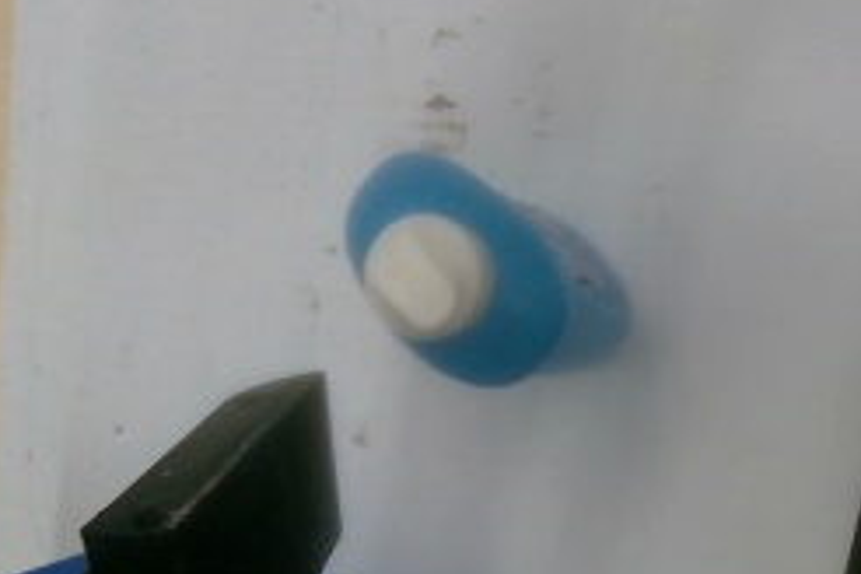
Can the hand, opened 1 centimeter, get around the white cap?
Options: No | Yes
Answer: No
Between the blue bottle located at <491, 285> and the white cap located at <428, 274>, how far is it?
Answer: 1.9 centimeters
What's the camera's distance to the blue bottle?
Options: 67.7 centimeters | 37.1 centimeters | 20.4 centimeters | 123.4 centimeters
Answer: 20.4 centimeters
